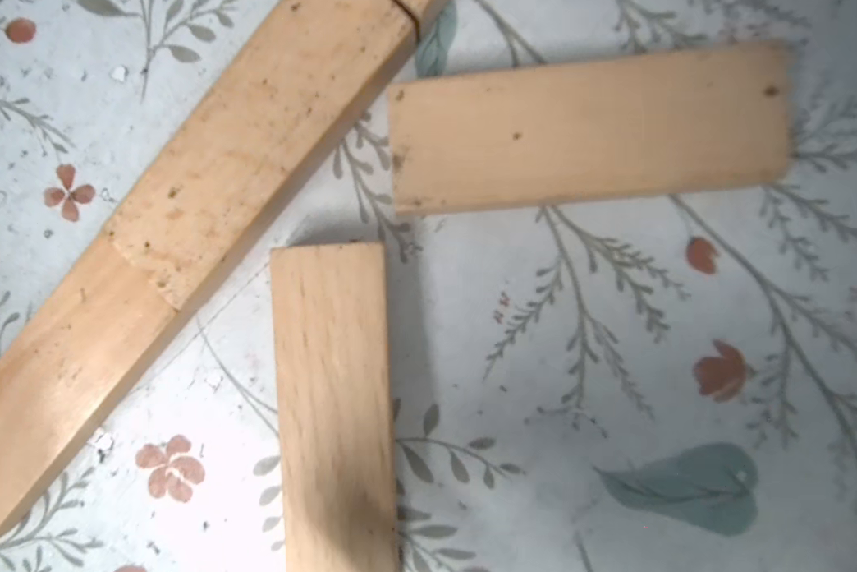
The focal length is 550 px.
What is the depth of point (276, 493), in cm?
13.6
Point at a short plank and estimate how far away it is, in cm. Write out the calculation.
Pixel: (332, 423)
Edge pixels: (278, 434), (393, 428)
Span in pixels = √((393 − 278)² + (434 − 428)²) = 115 px
True span ≈ 2.5 cm
Depth = focal length × true span ÷ span in pixels = 550 × 2.5 ÷ 115 = 12.0 cm
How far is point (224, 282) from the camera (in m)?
0.135
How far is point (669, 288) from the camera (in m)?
0.123
